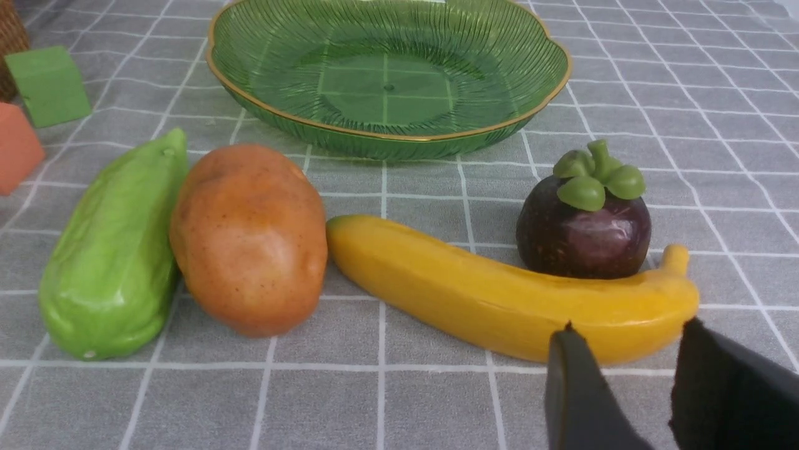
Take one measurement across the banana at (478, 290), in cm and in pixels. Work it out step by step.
Physical span: about 15.6 cm
Endpoints: (349, 279), (696, 311)
Span in pixels = sqrt((696 - 349)^2 + (311 - 279)^2) = 348 px
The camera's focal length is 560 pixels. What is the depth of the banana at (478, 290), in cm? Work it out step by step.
Distance from the camera = focal length * physical span / span in pixels = 560 * 15.6 / 348 = 25.1 cm
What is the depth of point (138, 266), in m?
0.231
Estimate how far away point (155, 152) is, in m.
0.277
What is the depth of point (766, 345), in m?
0.273
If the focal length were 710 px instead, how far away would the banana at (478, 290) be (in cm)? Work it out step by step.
Distance from the camera = focal length * physical span / span in pixels = 710 * 15.6 / 348 = 31.8 cm
